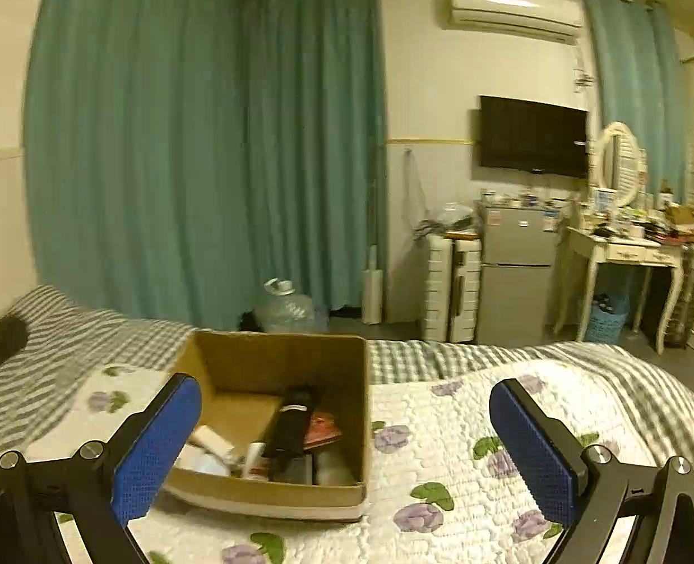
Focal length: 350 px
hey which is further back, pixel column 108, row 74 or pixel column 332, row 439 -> pixel column 108, row 74
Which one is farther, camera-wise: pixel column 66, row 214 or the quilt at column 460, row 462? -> pixel column 66, row 214
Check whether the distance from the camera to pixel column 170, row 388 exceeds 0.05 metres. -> yes
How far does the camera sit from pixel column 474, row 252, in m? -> 1.651 metres
